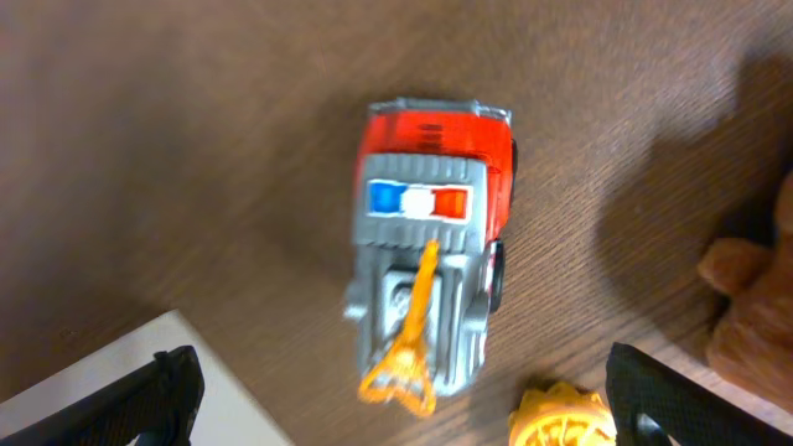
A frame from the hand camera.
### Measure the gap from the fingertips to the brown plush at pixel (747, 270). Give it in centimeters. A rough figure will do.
15

